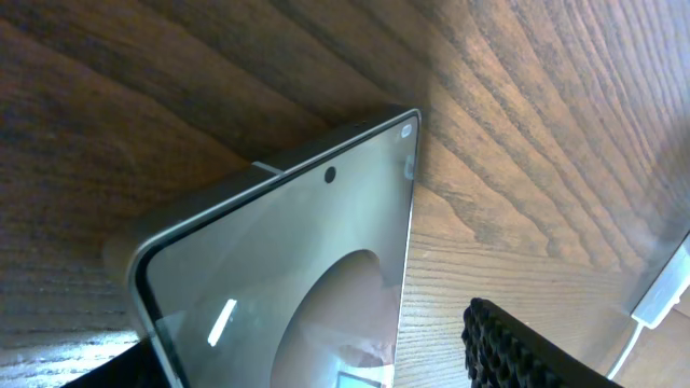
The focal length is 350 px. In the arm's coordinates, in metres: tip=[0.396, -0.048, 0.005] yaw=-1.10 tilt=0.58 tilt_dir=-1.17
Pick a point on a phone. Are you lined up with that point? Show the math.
Phone: at (257, 268)
Spot straight below the gripper: (335, 307)
Gap right in the image ~ -0.021 m
Gap up in the image ~ 0.027 m
Image right, in the arm's axes = (cos(yaw), sin(yaw)) = (cos(-1.10), sin(-1.10)) = (0.454, -0.891)
Image up, in the arm's axes = (-sin(yaw), cos(yaw)) = (0.891, 0.454)
Move = gap right * image right + gap up * image up = -0.021 * (0.454, -0.891) + 0.027 * (0.891, 0.454) = (0.015, 0.031) m
Target = tip + move = (0.396, -0.048) + (0.015, 0.031) = (0.411, -0.017) m
Distance to move = sqrt(0.015**2 + 0.031**2) = 0.034 m
Lined up (within 0.02 m)? 0.034 >= 0.02, so no
